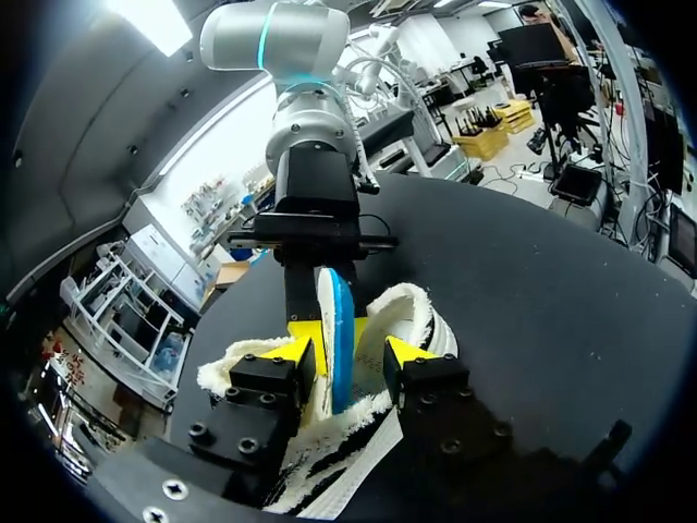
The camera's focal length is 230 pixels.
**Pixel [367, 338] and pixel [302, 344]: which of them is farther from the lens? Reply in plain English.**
Pixel [367, 338] is more distant.

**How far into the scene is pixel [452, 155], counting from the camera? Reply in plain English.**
1491 millimeters, roughly.

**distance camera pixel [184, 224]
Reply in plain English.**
Somewhere near 3967 millimeters.

